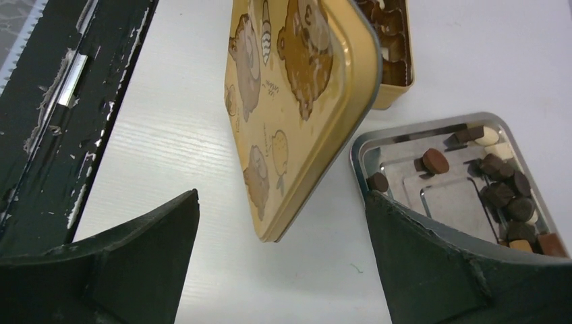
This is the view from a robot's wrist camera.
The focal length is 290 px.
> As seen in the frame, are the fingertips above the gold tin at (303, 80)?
No
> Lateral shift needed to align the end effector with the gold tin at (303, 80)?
Right: 1.0 centimetres
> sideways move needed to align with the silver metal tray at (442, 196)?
Right: 21.0 centimetres
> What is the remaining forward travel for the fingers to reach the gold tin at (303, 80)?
3.7 centimetres
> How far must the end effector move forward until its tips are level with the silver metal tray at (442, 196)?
12.7 centimetres
